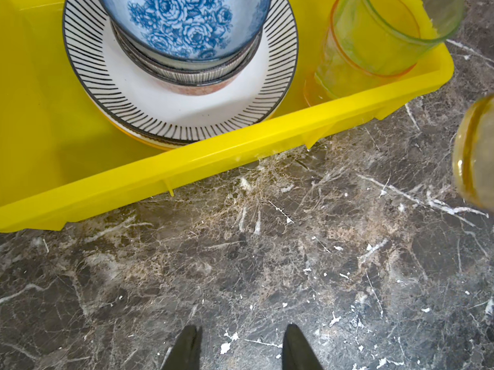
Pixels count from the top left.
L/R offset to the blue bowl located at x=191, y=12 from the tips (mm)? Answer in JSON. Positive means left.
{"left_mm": 38}
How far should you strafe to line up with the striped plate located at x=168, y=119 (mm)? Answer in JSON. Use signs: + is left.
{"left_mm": 63}
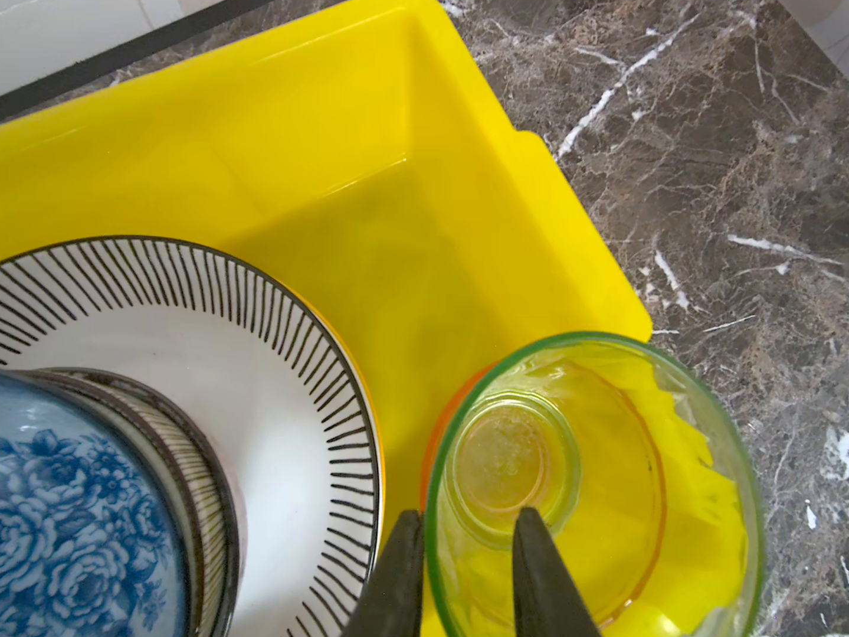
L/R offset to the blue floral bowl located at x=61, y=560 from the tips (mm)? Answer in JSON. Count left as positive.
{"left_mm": 130}
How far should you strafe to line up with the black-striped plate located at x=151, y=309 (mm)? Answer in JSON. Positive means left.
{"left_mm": 140}
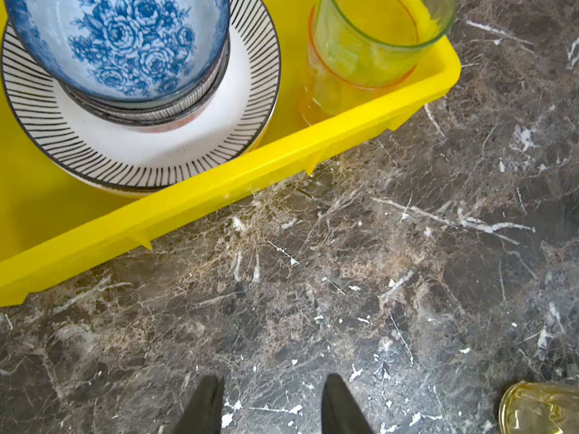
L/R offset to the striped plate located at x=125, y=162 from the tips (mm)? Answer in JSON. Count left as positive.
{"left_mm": 109}
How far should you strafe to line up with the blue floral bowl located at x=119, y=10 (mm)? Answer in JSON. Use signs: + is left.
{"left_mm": 102}
